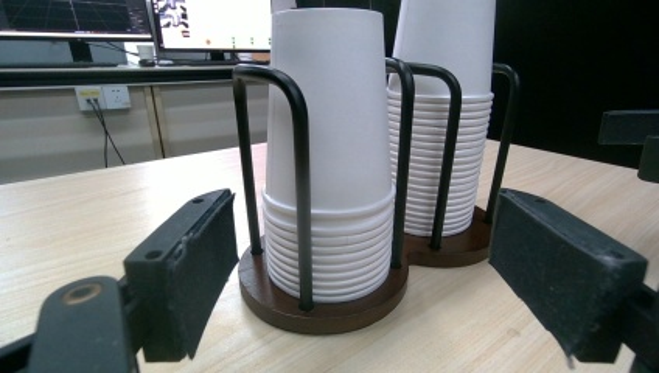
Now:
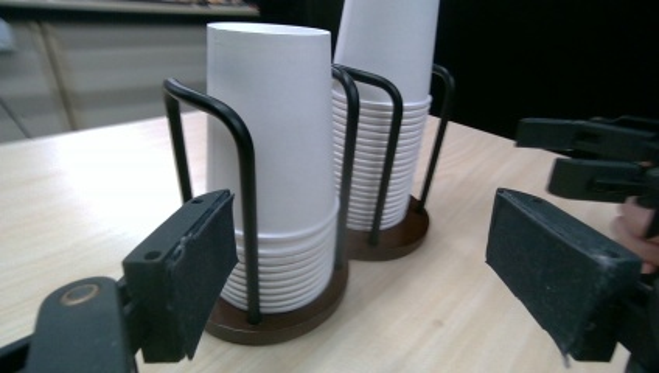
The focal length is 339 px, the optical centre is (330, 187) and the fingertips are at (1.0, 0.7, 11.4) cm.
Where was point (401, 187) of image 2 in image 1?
[465, 188]
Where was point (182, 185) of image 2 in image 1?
[246, 187]
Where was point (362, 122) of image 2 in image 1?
[419, 117]
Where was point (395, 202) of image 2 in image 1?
[458, 205]
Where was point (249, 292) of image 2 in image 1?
[301, 277]
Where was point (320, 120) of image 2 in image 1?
[373, 93]
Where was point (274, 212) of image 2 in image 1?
[328, 186]
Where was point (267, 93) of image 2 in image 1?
[322, 65]
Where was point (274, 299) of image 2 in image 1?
[327, 285]
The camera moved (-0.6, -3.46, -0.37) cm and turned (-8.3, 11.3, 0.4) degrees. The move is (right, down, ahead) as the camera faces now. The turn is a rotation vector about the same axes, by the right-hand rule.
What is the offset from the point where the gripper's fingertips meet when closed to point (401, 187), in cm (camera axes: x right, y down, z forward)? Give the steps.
In image 1: (465, 188)
Lens distortion: small
Without the rotation = (465, 188) rotated by (8.3, -11.3, -0.4) degrees = (393, 139)
Disparity in y = 139 − 187 = -48 px
Pixels from centre = 139 − 187 = -48 px
Depth = (focal length × move down − pixels from centre × move ahead) / disparity = (339 × (-3.46) − (-48) × (-0.37)) / (-48) = (-1172.94 − 17.76) / (-48) = -1190.7 / (-48) = 24.8 cm
Right of the camera = (x − centre x) × depth / focal length = (401 − 330) × 24.8 / 339 = 5.2 cm
Down from the camera = (y − centre y) × depth / focal length = (187 − 187) × 24.8 / 339 = 0.0 cm
From the fingertips = (right, down, depth) − fingertips = (5.2, 0.0, 24.8) − (1.0, 0.7, 11.4) = (4.2, -0.7, 13.4) cm
Is that point where the fingertips would close? no
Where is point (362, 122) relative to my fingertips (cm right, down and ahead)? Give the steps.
In image 1: (419, 117)
Lens distortion: small
Without the rotation = (419, 117) rotated by (8.3, -11.3, -0.4) degrees = (352, 66)
Disparity in y = 66 − 122 = -56 px
Pixels from centre = 66 − 187 = -121 px
Depth = (focal length × move down − pixels from centre × move ahead) / disparity = (339 × (-3.46) − (-121) × (-0.37)) / (-56) = (-1172.94 − 44.77) / (-56) = -1217.71 / (-56) = 21.7 cm
Right of the camera = (x − centre x) × depth / focal length = (362 − 330) × 21.7 / 339 = 2.0 cm
Down from the camera = (y − centre y) × depth / focal length = (122 − 187) × 21.7 / 339 = -4.2 cm
From the fingertips = (right, down, depth) − fingertips = (2.0, -4.2, 21.7) − (1.0, 0.7, 11.4) = (1.0, -4.9, 10.3) cm
Is that point where the fingertips would close? no
